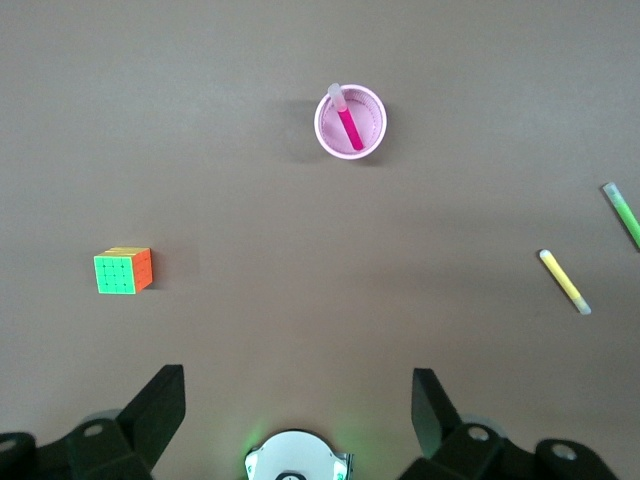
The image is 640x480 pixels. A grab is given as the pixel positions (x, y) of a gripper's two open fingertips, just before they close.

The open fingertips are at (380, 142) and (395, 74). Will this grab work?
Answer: No

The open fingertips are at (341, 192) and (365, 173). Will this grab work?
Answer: No

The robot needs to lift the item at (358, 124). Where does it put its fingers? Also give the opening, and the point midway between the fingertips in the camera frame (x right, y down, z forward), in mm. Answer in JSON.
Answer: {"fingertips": [[345, 137], [354, 66]], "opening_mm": 86, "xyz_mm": [34, -180, 491]}

